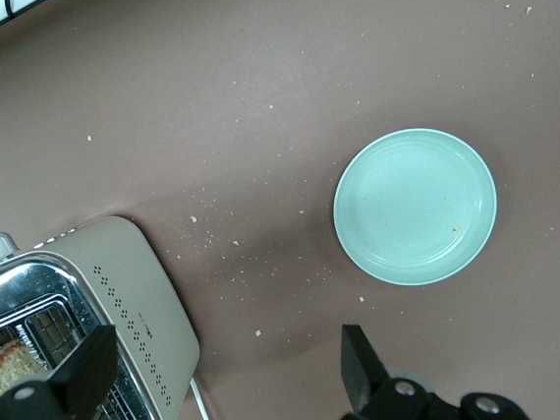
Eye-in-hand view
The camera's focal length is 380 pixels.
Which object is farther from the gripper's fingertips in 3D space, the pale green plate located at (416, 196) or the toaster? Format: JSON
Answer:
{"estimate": "pale green plate"}
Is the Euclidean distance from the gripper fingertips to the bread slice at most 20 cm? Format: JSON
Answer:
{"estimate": false}
